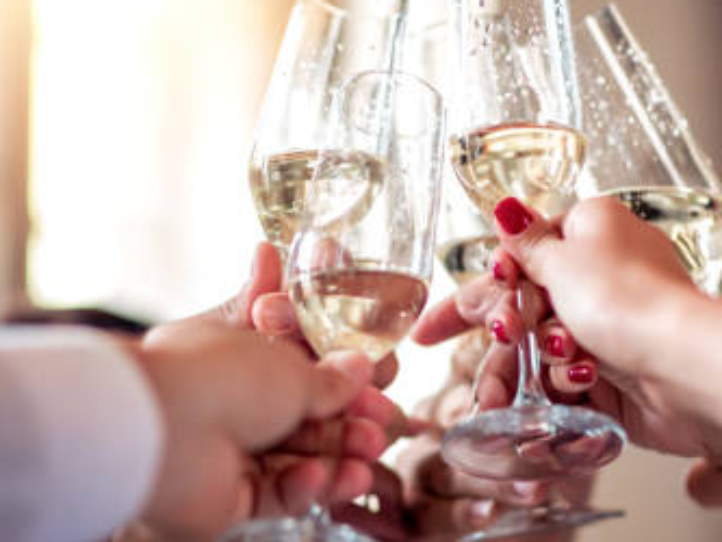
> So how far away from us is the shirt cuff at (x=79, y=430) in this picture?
69.0 centimetres.
